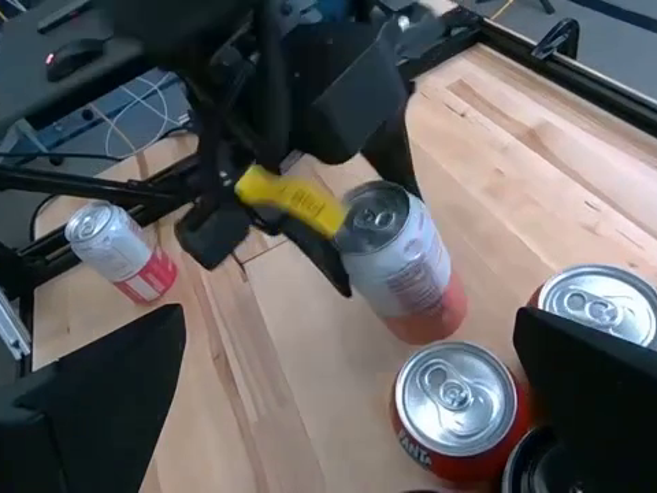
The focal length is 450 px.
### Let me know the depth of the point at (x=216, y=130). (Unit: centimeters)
21.5

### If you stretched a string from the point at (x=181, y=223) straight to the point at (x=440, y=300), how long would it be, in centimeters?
17.6

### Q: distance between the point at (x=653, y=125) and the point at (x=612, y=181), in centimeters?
8.3

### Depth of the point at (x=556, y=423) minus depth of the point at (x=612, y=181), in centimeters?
-35.5

